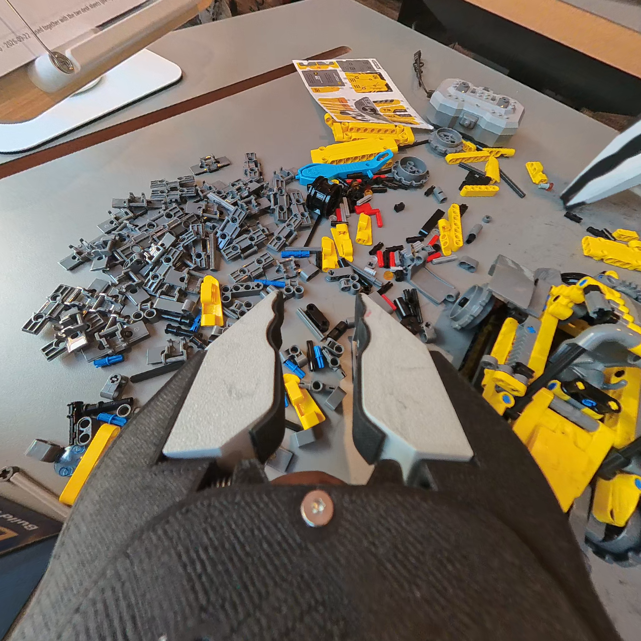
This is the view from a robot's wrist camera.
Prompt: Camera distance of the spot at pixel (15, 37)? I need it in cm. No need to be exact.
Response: 18 cm

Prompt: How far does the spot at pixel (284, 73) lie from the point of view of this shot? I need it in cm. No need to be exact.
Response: 36 cm

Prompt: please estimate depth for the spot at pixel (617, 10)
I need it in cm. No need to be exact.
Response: 34 cm

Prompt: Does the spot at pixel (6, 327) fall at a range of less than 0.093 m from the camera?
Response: no

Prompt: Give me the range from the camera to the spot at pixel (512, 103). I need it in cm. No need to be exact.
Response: 31 cm

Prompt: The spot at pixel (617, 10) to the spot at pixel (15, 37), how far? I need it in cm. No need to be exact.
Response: 64 cm

